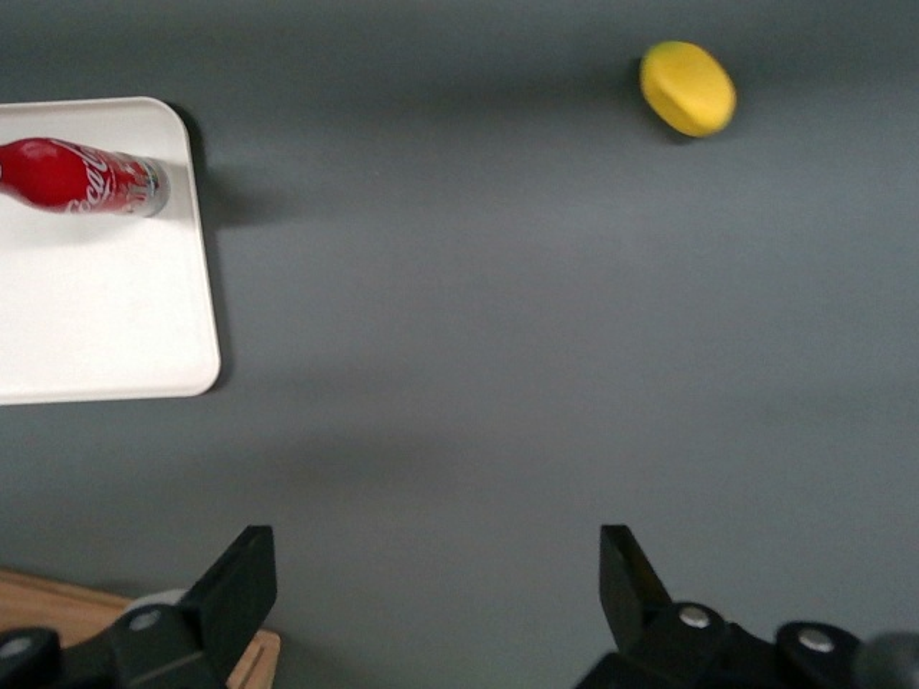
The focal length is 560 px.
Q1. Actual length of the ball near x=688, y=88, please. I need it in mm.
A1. 90mm

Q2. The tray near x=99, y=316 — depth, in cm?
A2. 51.7cm

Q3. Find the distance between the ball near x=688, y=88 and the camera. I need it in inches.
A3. 17.0in

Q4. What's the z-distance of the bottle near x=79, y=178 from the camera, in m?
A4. 0.383m

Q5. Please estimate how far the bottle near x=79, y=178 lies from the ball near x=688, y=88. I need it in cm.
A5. 45.6cm

